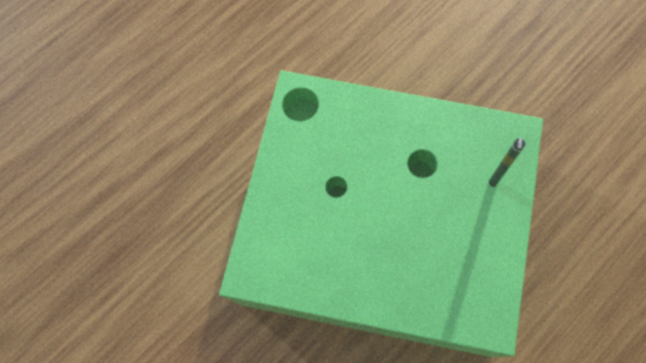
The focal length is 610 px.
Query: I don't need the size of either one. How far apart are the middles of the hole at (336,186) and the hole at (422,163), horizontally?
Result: Approximately 1.7 in
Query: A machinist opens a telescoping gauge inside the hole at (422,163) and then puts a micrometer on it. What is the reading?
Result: Approximately 0.6 in
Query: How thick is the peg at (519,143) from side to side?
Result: Approximately 0.2 in
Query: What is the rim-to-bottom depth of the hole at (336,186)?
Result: Approximately 0.7 in
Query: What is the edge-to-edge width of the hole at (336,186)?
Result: Approximately 0.4 in
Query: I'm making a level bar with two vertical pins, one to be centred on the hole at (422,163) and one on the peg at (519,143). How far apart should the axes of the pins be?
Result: Approximately 1.4 in
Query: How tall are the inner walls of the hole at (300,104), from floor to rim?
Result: Approximately 0.6 in
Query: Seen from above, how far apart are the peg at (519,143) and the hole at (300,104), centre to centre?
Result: Approximately 4.0 in
